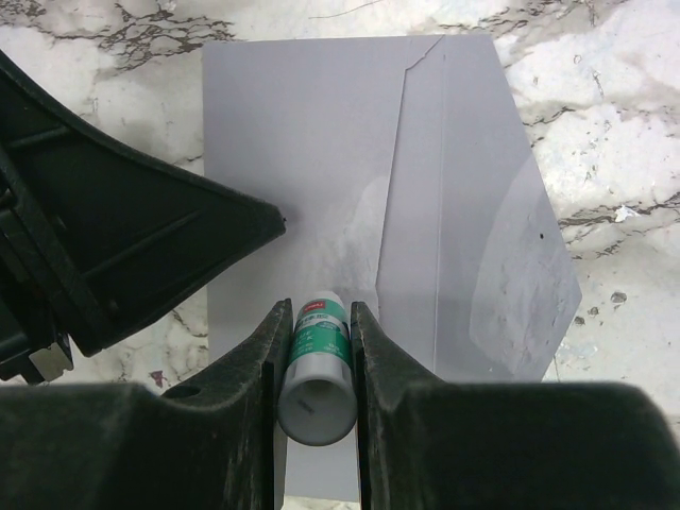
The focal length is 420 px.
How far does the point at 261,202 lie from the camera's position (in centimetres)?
16.6

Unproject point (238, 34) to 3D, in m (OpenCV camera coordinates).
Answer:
(-0.048, -0.103, 0.191)

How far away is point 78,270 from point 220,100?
111 millimetres

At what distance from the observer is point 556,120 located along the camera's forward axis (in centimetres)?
18.1

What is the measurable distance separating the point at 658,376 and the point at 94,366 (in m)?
0.28

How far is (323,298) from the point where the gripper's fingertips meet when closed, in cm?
0.6

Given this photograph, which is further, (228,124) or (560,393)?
(228,124)

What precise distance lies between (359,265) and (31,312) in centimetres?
12.6

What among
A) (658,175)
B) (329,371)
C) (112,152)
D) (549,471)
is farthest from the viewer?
(658,175)

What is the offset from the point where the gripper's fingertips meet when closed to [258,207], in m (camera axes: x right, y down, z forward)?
(-0.028, -0.039, 0.016)

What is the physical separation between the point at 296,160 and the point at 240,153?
0.090ft

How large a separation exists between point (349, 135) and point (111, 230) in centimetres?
10.8

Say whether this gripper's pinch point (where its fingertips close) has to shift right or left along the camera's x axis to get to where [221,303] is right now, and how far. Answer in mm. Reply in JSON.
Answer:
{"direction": "left", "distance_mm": 54}

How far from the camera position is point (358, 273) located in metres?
0.20

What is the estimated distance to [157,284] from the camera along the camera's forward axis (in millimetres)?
141

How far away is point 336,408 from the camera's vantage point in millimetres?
100

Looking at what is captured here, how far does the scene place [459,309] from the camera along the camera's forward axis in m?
0.19

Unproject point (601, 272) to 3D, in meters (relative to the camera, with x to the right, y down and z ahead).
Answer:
(0.116, 0.006, 0.185)

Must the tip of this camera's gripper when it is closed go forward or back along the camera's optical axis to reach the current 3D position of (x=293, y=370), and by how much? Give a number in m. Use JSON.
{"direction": "back", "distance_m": 0.045}

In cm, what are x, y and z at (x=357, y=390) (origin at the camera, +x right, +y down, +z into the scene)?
(0.4, 3.3, 10.4)

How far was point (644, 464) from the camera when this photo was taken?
3.0cm

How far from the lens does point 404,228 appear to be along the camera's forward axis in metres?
0.19

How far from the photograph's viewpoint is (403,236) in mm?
193

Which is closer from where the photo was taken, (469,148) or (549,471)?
(549,471)

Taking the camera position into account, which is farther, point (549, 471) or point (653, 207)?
point (653, 207)

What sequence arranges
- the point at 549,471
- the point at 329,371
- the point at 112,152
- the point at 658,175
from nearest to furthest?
1. the point at 549,471
2. the point at 329,371
3. the point at 112,152
4. the point at 658,175

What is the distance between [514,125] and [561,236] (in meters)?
0.05
